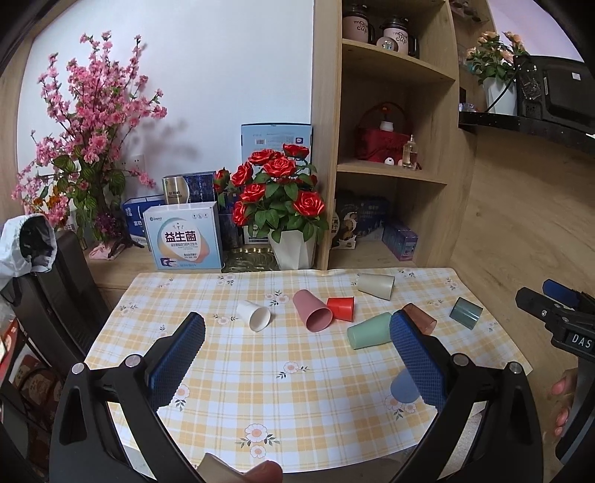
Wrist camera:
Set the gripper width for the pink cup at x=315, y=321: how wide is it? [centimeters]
around 6.3 centimeters

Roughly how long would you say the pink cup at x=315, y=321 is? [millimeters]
around 115 millimeters

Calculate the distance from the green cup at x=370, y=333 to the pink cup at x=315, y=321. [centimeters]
around 14.7 centimeters

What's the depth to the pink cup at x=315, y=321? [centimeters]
around 54.7 centimeters

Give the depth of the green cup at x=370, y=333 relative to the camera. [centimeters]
around 45.6 centimeters

